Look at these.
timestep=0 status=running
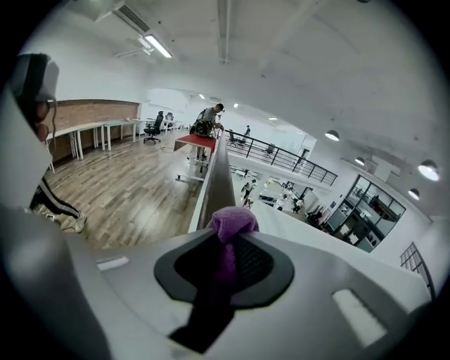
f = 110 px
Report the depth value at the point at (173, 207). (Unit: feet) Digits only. 4.3
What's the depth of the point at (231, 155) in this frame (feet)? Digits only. 13.4
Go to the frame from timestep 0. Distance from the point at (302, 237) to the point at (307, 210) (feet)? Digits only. 22.7
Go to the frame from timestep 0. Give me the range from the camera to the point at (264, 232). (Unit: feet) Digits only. 7.4
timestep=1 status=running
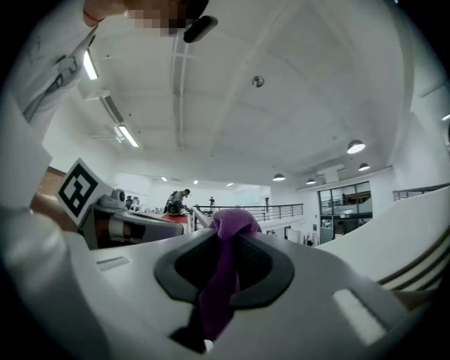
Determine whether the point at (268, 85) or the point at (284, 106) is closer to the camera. point at (268, 85)
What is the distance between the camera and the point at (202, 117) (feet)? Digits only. 9.0
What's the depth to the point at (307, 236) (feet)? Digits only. 17.8
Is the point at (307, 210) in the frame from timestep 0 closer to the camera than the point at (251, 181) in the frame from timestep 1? no
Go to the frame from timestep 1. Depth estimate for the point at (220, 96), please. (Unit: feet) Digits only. 7.0
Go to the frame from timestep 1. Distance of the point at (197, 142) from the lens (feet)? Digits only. 12.9
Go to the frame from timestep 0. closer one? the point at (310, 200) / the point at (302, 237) point at (302, 237)
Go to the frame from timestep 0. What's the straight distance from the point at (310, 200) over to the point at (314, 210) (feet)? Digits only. 2.6
